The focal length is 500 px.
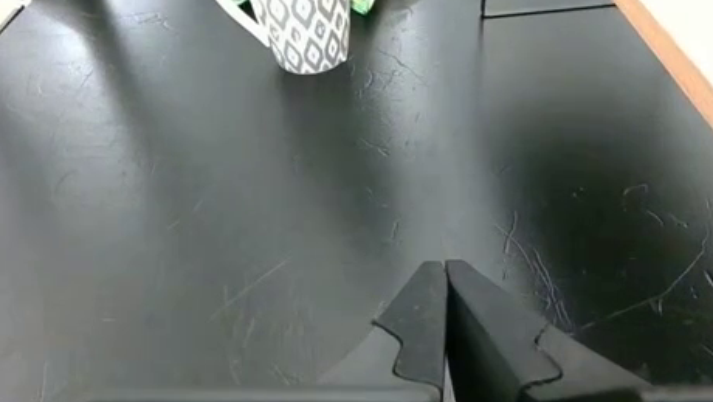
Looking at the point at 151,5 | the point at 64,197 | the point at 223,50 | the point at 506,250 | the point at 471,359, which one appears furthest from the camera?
the point at 151,5

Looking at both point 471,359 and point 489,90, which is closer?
point 471,359

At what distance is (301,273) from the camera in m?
0.296

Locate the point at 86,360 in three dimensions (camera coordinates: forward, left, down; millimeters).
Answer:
(278, 144, 85)

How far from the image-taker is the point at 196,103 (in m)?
0.423

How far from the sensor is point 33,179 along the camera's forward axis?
1.253 ft

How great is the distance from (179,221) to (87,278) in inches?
2.43

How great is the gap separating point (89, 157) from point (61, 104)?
3.46 inches

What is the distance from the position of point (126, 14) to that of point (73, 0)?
0.290 feet

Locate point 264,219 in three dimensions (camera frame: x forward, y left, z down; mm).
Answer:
(329, 59, 12)

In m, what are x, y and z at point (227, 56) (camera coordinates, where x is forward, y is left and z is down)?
(0.466, 0.118, -0.132)

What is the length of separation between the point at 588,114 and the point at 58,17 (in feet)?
1.800

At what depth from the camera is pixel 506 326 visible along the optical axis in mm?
70

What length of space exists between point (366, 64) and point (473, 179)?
0.163 meters

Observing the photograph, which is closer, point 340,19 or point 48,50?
point 340,19

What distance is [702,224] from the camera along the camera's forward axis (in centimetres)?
28.1

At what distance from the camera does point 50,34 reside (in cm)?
53.2

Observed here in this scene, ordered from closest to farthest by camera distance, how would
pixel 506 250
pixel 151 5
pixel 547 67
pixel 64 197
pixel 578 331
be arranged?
pixel 578 331 < pixel 506 250 < pixel 64 197 < pixel 547 67 < pixel 151 5

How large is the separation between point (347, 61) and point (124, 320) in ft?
0.884

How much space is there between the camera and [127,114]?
42.4 cm

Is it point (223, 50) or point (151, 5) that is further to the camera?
point (151, 5)

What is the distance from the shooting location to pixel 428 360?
63 mm

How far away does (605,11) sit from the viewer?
449 mm
